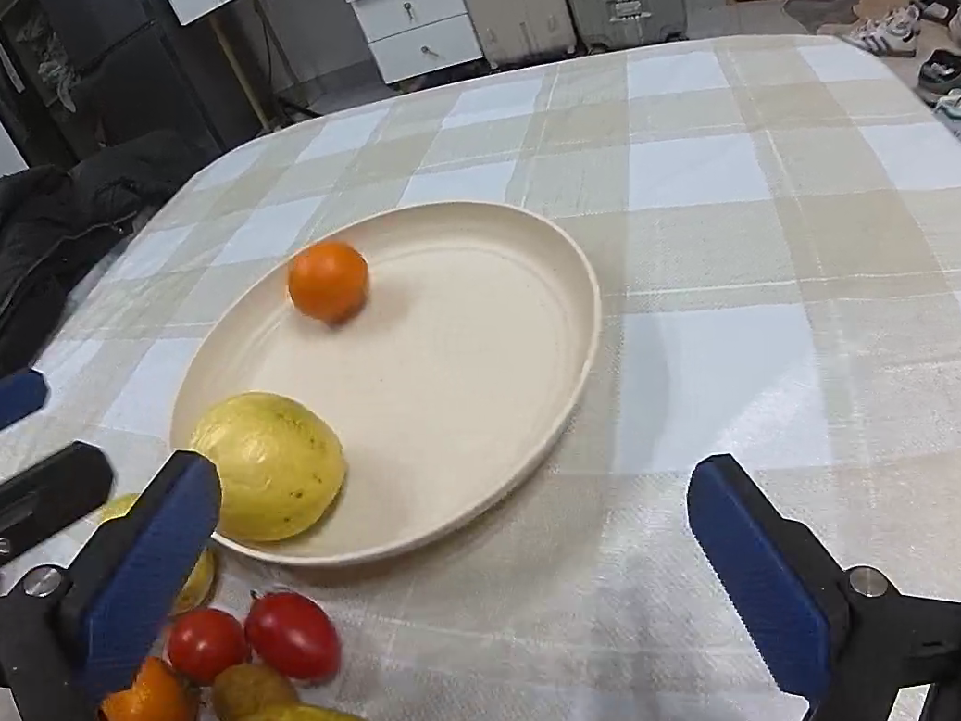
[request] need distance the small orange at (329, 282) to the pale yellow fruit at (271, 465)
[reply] approx. 11.3 cm
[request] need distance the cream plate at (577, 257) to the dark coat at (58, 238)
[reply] approx. 82.0 cm
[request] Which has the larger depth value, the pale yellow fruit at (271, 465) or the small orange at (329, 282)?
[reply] the small orange
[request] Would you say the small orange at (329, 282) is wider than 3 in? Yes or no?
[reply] no
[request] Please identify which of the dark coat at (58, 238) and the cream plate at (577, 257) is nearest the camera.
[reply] the cream plate
